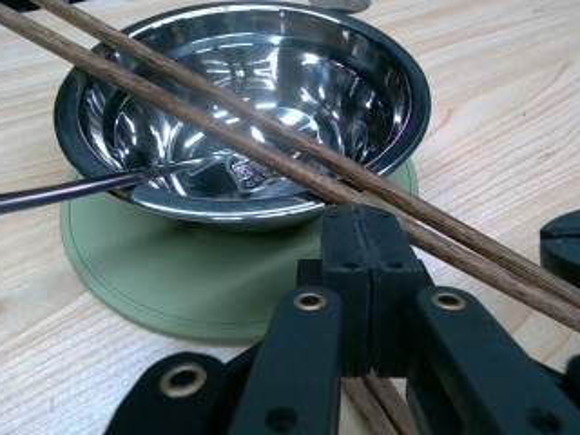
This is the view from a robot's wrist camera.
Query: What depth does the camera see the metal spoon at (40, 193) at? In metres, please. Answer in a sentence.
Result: The range from the camera to the metal spoon at (40, 193) is 0.094 m.
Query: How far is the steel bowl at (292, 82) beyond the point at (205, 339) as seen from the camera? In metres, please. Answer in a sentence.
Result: The difference in camera distance, the steel bowl at (292, 82) minus the point at (205, 339), is 0.057 m.
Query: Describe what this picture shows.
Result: A shiny metal bowl with a utensil in it sits on a round green mat on a light wood-grain table, with brown chopsticks lying across it and a black gripper in the foreground.
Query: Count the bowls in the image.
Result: There is one bowl.
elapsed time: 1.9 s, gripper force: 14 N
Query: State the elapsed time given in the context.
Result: The elapsed time is 1.9 s.
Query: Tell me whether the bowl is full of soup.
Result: No, the bowl is not full of soup.
